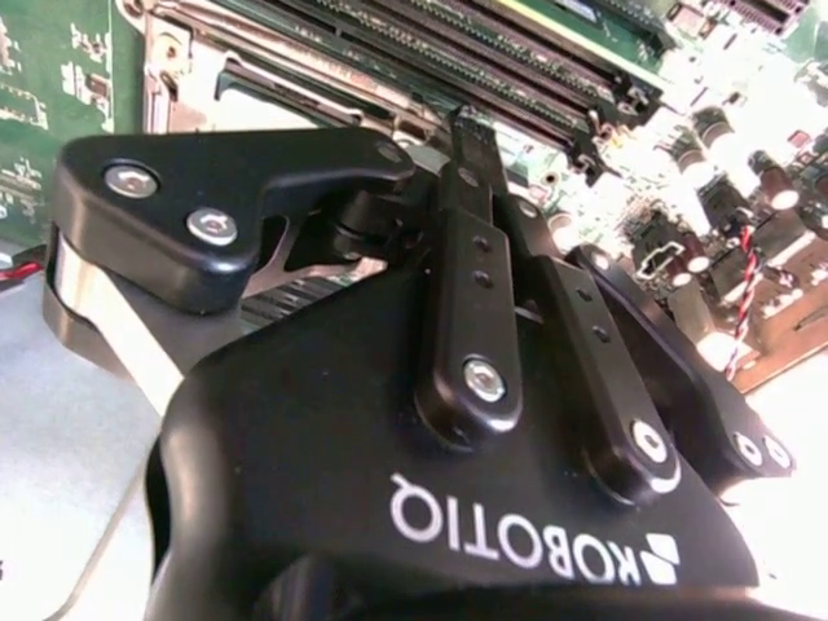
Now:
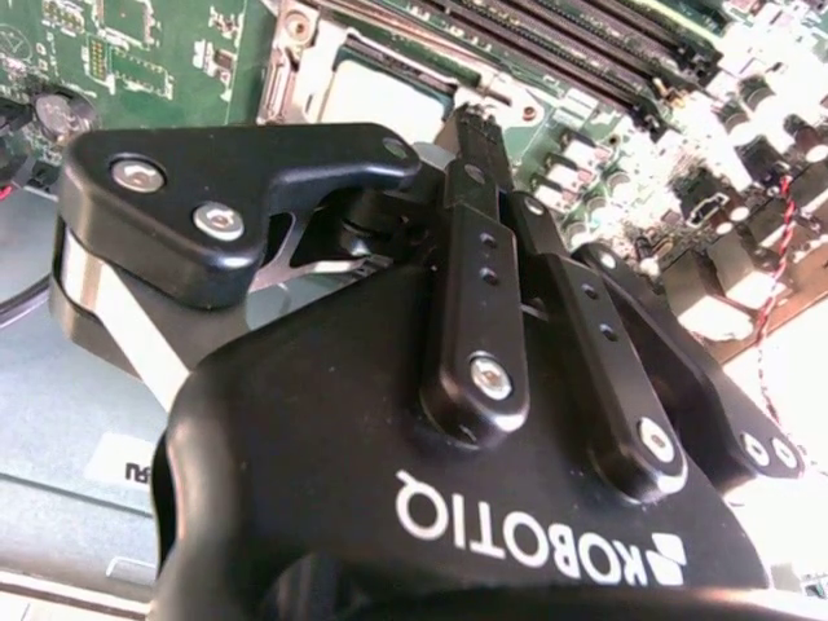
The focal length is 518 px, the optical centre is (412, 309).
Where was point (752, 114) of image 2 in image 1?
[707, 152]
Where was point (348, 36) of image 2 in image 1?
[229, 61]
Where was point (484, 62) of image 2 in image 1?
[391, 91]
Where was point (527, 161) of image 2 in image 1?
hidden
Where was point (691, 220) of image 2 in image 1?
[642, 271]
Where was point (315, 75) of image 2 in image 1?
[196, 105]
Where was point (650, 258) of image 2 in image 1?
hidden
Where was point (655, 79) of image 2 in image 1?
[591, 112]
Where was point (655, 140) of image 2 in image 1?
[590, 184]
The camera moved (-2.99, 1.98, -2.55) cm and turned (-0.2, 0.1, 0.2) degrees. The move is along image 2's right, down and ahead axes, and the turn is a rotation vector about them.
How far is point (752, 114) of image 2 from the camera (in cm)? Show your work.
Match in image 1: (707, 152)
Lens distortion: small
Corrected for the turn = (707, 152) rotated by (0.2, -0.1, -0.2) degrees = (706, 149)
Parallax in x = 706 - 752 = -46 px
Pixels from centre = 706 - 412 = 294 px
Depth = (focal length * move right - pixels from centre * move ahead) / parallax = (518 * (-2.99) - 294 * (-2.55)) / (-46) = (-1548.82 - (-749.7)) / (-46) = -799.12 / (-46) = 17.4 cm
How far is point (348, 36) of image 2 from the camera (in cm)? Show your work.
Match in image 1: (229, 61)
Lens distortion: small
Corrected for the turn = (229, 61) rotated by (0.2, -0.1, -0.2) degrees = (227, 59)
Parallax in x = 227 - 348 = -121 px
Pixels from centre = 227 - 412 = -185 px
Depth = (focal length * move right - pixels from centre * move ahead) / parallax = (518 * (-2.99) - (-185) * (-2.55)) / (-121) = (-1548.82 - 471.75) / (-121) = -2020.57 / (-121) = 16.7 cm
